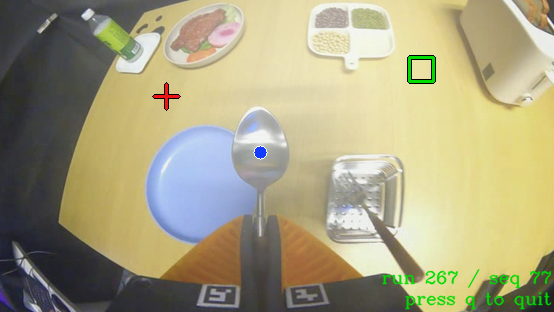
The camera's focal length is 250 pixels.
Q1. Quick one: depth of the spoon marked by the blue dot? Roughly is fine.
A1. It's 0.15 metres away.

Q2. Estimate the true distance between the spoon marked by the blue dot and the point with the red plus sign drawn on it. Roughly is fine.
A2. ~0.40 metres

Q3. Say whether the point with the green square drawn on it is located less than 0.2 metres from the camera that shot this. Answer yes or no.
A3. No.

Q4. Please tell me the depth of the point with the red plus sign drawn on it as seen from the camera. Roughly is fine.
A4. The point with the red plus sign drawn on it sits about 0.47 metres away.

